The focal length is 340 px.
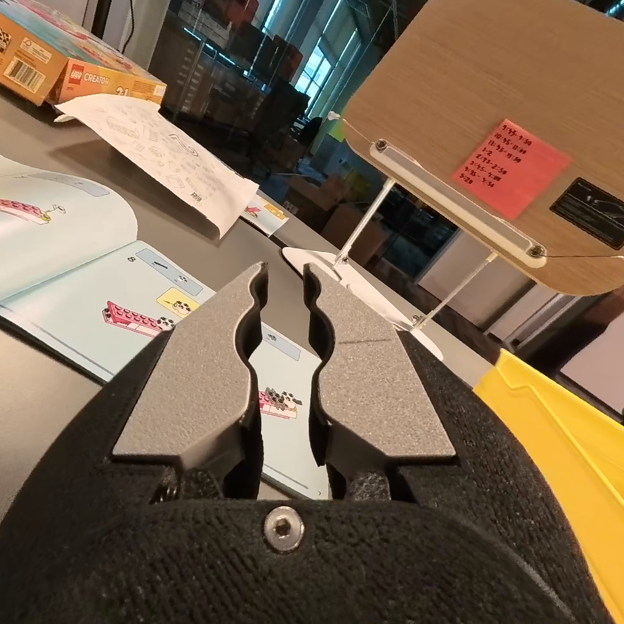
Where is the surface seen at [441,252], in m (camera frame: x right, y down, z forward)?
(1.419, -0.679, 3.852)

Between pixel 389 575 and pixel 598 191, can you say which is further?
pixel 598 191

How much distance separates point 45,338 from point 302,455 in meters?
0.150

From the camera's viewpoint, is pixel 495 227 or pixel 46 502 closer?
pixel 46 502

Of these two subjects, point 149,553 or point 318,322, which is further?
point 318,322

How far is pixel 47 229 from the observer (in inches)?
7.01

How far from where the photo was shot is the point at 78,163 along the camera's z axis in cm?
29.9

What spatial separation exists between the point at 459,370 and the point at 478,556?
1.522ft

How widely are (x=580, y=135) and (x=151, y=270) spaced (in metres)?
0.421

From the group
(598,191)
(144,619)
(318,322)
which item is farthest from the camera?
(598,191)

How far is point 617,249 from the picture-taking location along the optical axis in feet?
1.102

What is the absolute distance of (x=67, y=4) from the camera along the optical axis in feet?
7.855

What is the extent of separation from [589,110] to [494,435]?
42.0 cm

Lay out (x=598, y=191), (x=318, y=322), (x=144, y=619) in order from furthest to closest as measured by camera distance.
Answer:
(x=598, y=191), (x=318, y=322), (x=144, y=619)

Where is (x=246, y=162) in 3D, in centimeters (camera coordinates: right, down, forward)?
(-80.6, -178.7, 385.7)

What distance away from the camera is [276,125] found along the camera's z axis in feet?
11.550

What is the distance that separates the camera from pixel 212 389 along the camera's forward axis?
7.7 centimetres

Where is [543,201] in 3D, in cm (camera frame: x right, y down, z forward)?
(22.9, -11.2, 35.0)

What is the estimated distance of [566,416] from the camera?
0.252 meters

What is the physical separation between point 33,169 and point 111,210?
0.085 m

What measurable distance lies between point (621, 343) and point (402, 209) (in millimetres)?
2660

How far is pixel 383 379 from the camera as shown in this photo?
0.082m

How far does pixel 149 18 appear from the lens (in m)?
2.708
